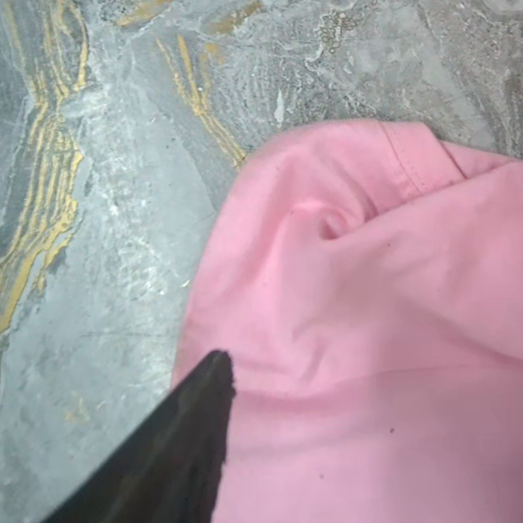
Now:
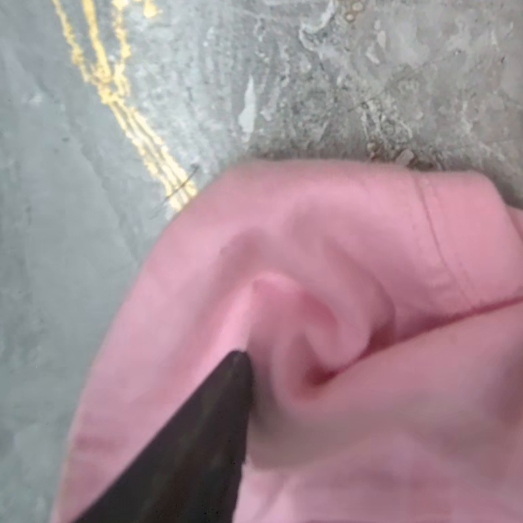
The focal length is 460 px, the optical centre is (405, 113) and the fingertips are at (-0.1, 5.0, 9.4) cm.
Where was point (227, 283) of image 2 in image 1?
[278, 198]
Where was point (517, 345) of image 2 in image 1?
[452, 206]
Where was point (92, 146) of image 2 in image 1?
[189, 141]
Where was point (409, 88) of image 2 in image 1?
[370, 85]
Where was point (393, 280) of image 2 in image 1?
[373, 184]
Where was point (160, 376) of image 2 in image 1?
[240, 267]
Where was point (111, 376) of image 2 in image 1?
[210, 272]
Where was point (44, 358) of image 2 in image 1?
[157, 285]
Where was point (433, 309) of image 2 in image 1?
[398, 200]
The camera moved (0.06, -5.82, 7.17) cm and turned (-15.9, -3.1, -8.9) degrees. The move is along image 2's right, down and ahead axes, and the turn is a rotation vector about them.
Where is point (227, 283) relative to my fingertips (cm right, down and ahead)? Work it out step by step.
Same point in image 1: (278, 198)
Lens distortion: small
Without the rotation = (278, 198) rotated by (15.9, 3.1, 8.9) degrees = (304, 51)
Parallax in y = 51 - 283 = -232 px
Pixels from centre = 51 - 113 = -62 px
Depth = (focal length * move down - pixels from centre * move ahead) / parallax = (460 * (-5.82) - (-62) * 7.17) / (-232) = (-2677.2 - (-444.54)) / (-232) = -2232.66 / (-232) = 9.6 cm
Right of the camera: about -3.7 cm
Down from the camera: about 3.4 cm
Offset = (right, down, depth) - fingertips = (-3.7, 3.4, 9.6) - (-0.1, 5.0, 9.4) = (-3.6, -1.6, 0.2) cm
Between the fingers? maybe
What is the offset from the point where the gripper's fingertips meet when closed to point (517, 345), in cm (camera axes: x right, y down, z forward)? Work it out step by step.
Same point in image 1: (452, 206)
Lens distortion: small
Without the rotation = (452, 206) rotated by (15.9, 3.1, 8.9) degrees = (471, 86)
Parallax in y = 86 - 345 = -259 px
Pixels from centre = 86 - 113 = -27 px
Depth = (focal length * move down - pixels from centre * move ahead) / parallax = (460 * (-5.82) - (-27) * 7.17) / (-259) = (-2677.2 - (-193.59)) / (-259) = -2483.61 / (-259) = 9.6 cm
Right of the camera: about 2.4 cm
Down from the camera: about 4.6 cm
Offset = (right, down, depth) - fingertips = (2.4, 4.6, 9.6) - (-0.1, 5.0, 9.4) = (2.5, -0.4, 0.2) cm
Between the fingers? maybe
